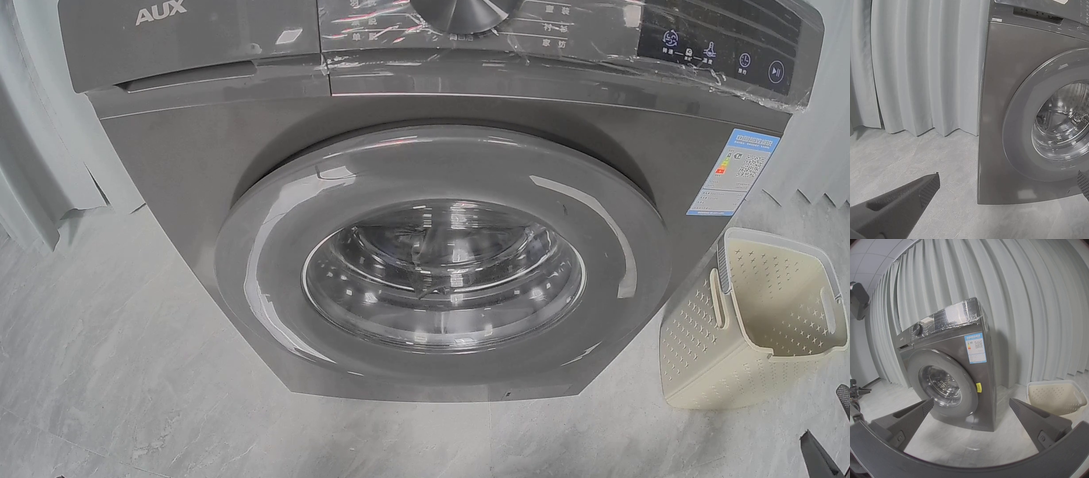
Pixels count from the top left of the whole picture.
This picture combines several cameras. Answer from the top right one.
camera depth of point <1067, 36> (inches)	10.3
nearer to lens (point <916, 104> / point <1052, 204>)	point <1052, 204>
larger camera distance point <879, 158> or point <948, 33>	point <879, 158>
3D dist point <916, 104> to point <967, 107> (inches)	13.6
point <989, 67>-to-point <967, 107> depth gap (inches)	26.7
